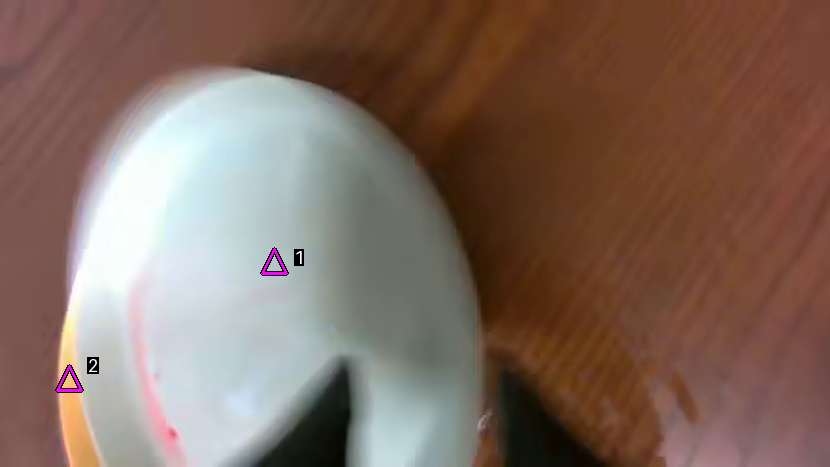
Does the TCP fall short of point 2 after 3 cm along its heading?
Yes

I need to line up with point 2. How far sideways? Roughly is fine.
Left by 15 cm

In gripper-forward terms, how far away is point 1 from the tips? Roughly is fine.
Roughly 8 cm

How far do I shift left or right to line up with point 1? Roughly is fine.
Left by 6 cm

